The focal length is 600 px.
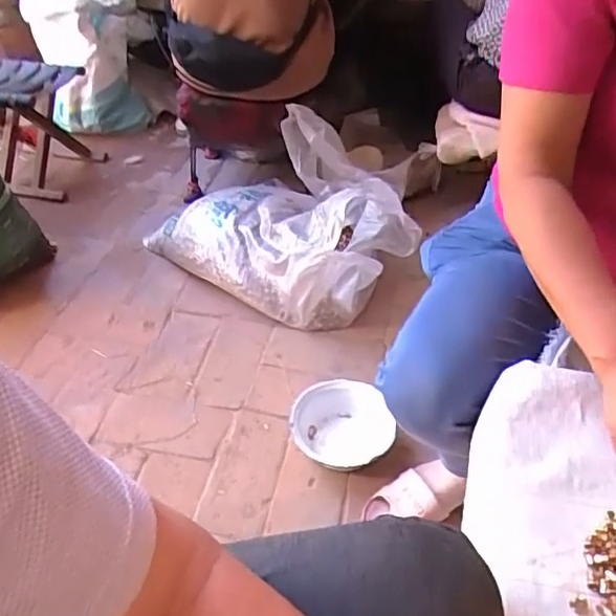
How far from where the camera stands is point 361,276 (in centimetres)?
121.8

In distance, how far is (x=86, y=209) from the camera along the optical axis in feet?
4.970

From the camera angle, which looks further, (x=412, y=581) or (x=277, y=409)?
(x=277, y=409)

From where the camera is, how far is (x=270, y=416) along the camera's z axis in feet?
3.500

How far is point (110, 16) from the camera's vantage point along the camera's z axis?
1.493m

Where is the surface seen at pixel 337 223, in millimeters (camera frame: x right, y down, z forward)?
(52, -147, 1043)

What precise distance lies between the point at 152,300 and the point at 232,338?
19.0cm

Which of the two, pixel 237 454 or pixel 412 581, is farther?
pixel 237 454

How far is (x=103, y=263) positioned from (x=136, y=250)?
8.1 centimetres

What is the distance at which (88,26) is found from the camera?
1.514 metres

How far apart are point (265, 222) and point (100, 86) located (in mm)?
784

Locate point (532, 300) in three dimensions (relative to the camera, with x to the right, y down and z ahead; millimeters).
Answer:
(263, -9, 700)

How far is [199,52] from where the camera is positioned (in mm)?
1130

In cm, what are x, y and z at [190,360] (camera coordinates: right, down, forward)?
(-22.4, 10.0, 113.4)

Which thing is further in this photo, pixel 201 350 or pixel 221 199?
pixel 221 199

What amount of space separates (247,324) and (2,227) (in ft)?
1.854

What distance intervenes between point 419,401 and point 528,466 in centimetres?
13.2

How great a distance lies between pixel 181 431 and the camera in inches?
42.13

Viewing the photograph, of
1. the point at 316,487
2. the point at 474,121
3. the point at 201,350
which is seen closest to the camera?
the point at 316,487

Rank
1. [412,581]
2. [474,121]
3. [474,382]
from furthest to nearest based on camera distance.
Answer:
[474,121] → [474,382] → [412,581]

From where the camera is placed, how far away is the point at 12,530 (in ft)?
0.797

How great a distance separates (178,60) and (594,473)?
103.7 centimetres

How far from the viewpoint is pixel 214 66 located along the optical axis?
3.808 ft
